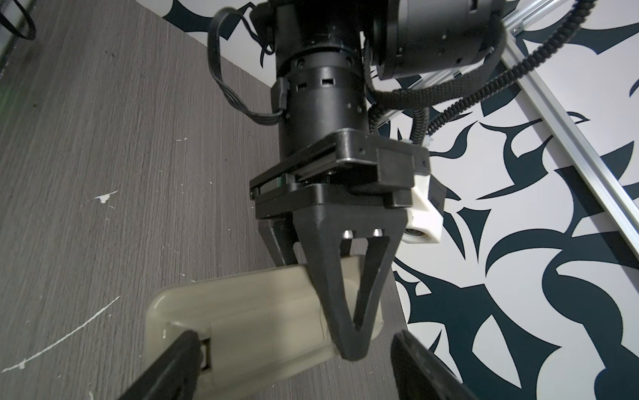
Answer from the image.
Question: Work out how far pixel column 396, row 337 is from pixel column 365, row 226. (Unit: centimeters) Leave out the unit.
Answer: 5.0

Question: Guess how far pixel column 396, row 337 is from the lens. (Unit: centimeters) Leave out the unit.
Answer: 9.3

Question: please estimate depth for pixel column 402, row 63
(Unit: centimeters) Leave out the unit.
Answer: 15.7

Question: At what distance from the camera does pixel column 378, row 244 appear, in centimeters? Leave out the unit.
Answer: 14.8

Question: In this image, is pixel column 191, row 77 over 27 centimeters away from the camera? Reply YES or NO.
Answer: YES.

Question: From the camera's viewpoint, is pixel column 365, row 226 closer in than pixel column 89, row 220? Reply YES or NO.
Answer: YES.

